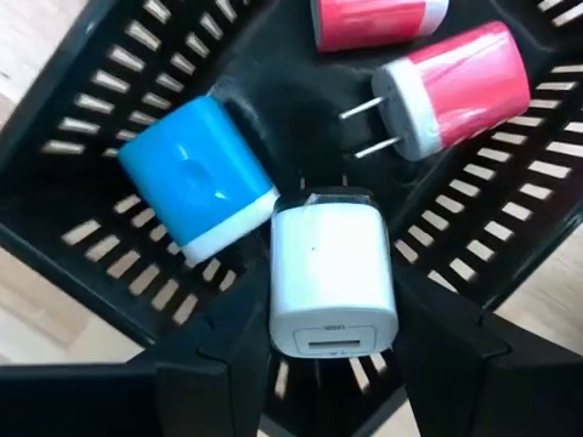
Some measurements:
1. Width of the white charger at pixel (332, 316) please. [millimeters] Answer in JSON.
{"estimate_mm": 28}
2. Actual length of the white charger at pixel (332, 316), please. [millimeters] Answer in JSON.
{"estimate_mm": 42}
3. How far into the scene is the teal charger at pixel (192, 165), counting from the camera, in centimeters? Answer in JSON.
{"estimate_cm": 11.3}
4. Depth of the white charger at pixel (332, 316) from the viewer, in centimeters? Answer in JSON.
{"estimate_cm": 8.7}
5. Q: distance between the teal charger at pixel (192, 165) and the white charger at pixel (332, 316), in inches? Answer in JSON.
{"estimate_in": 2.3}
